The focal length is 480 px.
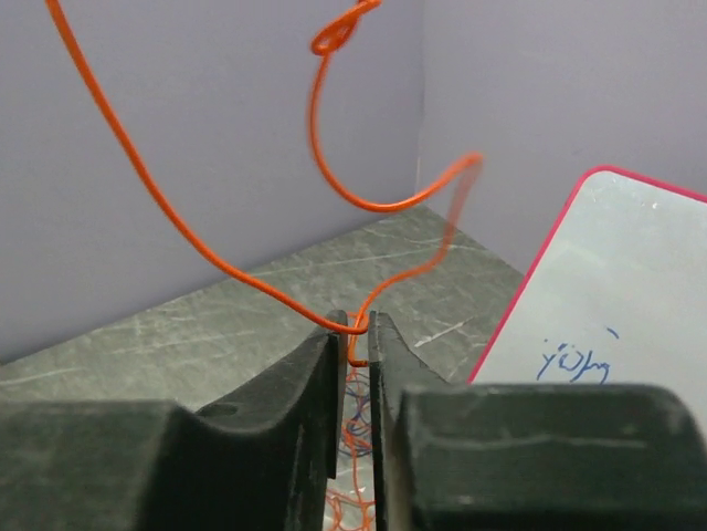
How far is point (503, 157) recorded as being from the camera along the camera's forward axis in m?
0.69

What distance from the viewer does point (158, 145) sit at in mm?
631

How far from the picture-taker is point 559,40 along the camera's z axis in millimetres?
543

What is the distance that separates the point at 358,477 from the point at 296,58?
0.54 m

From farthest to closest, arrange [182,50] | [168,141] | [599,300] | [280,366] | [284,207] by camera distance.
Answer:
[284,207] → [168,141] → [182,50] → [599,300] → [280,366]

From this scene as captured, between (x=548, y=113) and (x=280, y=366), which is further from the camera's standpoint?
(x=548, y=113)

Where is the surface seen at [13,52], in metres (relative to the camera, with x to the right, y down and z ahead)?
(-0.353, -0.222, 0.511)

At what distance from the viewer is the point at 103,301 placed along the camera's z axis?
0.70 meters

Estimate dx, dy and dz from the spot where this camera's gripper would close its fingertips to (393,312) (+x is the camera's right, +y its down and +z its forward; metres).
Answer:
(0.056, 0.048, 0.531)

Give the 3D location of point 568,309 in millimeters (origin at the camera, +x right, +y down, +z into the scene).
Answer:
(210, 43, 458)

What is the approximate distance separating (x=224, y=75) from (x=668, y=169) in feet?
1.77

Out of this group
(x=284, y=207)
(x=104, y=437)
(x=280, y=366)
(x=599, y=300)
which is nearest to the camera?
(x=104, y=437)

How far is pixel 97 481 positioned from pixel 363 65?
30.03 inches

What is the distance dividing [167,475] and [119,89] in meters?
0.64

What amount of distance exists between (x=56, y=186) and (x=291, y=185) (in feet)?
1.03

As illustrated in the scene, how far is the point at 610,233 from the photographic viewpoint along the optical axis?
0.44m

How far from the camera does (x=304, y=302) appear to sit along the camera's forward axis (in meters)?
0.71

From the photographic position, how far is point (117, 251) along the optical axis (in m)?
0.68

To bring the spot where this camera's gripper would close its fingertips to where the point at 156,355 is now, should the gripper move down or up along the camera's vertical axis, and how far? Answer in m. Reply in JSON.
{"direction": "down", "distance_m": 0.101}

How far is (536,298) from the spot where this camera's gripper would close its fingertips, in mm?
379

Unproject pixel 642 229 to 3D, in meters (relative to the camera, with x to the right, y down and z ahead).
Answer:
(0.264, -0.033, 0.423)

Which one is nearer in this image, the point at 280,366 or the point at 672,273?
the point at 280,366

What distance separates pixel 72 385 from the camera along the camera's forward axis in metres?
0.62

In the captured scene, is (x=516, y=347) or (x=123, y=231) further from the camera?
(x=123, y=231)

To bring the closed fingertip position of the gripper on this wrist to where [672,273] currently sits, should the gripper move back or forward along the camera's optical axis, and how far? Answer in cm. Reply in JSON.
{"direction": "forward", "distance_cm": 25.2}

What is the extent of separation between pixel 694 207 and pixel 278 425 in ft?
1.51

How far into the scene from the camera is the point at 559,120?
581 millimetres
